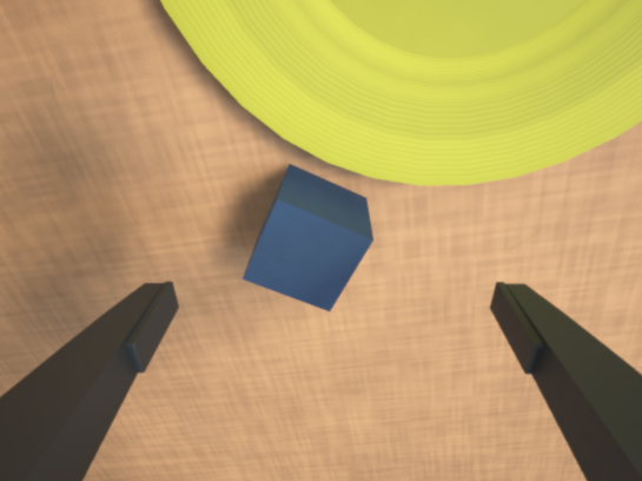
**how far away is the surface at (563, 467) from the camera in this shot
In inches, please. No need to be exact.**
Its depth is about 11 inches.

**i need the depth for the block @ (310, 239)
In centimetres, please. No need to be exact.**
14 centimetres, roughly.

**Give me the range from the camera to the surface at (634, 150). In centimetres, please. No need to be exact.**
Looks like 16 centimetres.

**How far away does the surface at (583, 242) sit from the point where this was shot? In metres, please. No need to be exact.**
0.18 metres or so.

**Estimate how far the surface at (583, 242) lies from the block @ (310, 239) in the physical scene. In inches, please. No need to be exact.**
Best guess: 5 inches.

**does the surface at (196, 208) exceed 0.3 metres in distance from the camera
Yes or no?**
no

